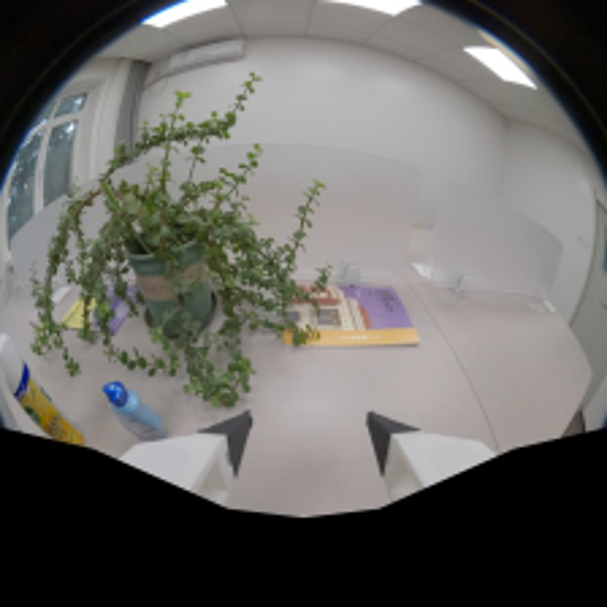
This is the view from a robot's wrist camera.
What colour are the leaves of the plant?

The leaves are green.

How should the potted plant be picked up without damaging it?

Hold the pot, not the stems.

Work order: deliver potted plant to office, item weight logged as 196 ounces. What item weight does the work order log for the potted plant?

The work order logs an item weight of 196 ounces.

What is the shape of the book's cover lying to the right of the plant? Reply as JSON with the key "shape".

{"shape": "rectangular"}

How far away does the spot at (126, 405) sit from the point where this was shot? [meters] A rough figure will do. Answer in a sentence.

I'd estimate 0.18 m.

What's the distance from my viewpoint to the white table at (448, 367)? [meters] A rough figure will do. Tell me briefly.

Roughly 0.37 m from the viewpoint.

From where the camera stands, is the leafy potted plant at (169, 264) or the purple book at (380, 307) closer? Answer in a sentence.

Pretty sure it's the leafy potted plant.

